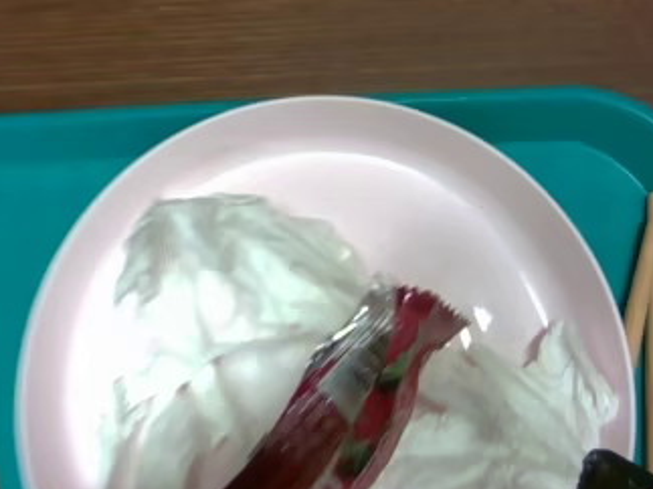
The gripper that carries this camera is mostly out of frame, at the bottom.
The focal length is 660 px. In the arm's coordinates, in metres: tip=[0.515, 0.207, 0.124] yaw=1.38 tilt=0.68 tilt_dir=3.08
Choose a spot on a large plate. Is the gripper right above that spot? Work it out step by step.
Large plate: at (358, 162)
Where the gripper would land: (311, 454)
Error right in the image: about 0.014 m
Error up in the image: about 0.092 m
Image right, in the arm's axes = (cos(yaw), sin(yaw)) = (cos(1.38), sin(1.38)) = (0.190, 0.982)
Image up, in the arm's axes = (-sin(yaw), cos(yaw)) = (-0.982, 0.190)
Move = error right * image right + error up * image up = 0.014 * (0.190, 0.982) + 0.092 * (-0.982, 0.190) = (-0.088, 0.031) m
New position = tip + move = (0.515, 0.207) + (-0.088, 0.031) = (0.427, 0.238) m
Length of the move = sqrt((-0.088)^2 + 0.031^2) = 0.093 m
Lined up (within 0.02 m)? 0.093 >= 0.02, so no
